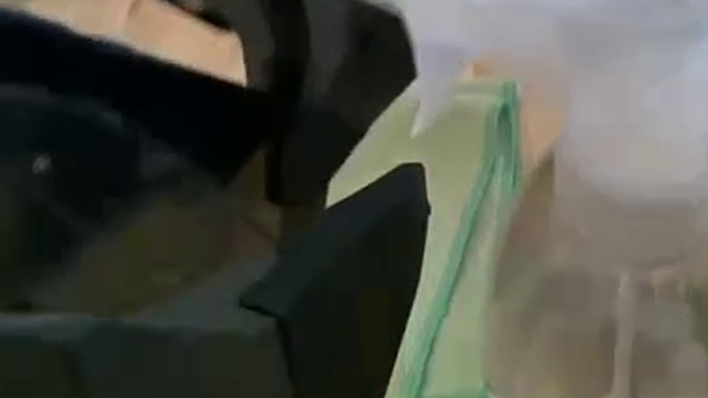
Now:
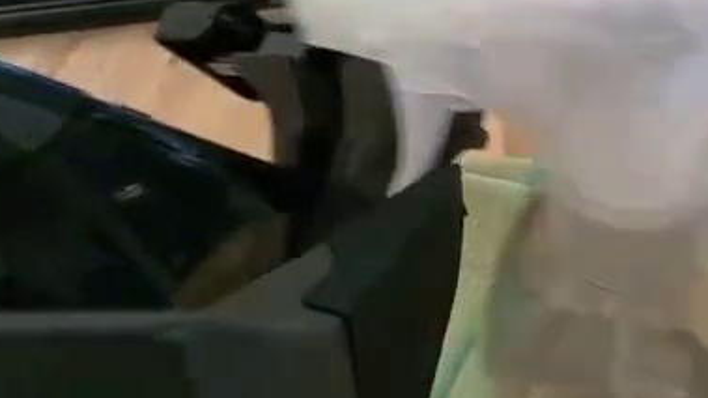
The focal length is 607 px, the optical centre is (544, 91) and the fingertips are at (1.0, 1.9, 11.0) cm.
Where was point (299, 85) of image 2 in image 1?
[268, 15]
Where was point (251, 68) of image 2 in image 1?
[220, 1]
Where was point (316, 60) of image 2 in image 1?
out of view
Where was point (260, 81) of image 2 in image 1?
[231, 13]
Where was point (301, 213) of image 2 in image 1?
[276, 137]
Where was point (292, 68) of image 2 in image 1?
[260, 0]
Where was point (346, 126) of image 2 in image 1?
[312, 51]
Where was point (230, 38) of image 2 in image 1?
out of view
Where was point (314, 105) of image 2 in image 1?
[282, 34]
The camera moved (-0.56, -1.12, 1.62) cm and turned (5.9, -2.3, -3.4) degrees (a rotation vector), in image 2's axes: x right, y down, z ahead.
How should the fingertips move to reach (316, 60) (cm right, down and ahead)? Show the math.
In image 1: out of view, so can't triangulate
Depth ≈ 21.9 cm
Right of the camera = (x - centre x) × depth / focal length = (316 - 544) × 21.9 / 607 = -8.2 cm
Down from the camera = (y - centre y) × depth / focal length = (60 - 91) × 21.9 / 607 = -1.1 cm
From the fingertips = (right, down, depth) - fingertips = (-8.2, -1.1, 21.9) - (1.0, 1.9, 11.0) = (-9.2, -3.0, 10.9) cm
Is that point where the fingertips would close? no
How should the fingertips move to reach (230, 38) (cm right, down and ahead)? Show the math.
In image 1: out of view, so can't triangulate
Depth ≈ 23.3 cm
Right of the camera ≈ -12.2 cm
Down from the camera ≈ -2.1 cm
From the fingertips = (right, down, depth) - fingertips = (-12.2, -2.1, 23.3) - (1.0, 1.9, 11.0) = (-13.2, -4.0, 12.3) cm
Is that point where the fingertips would close? no
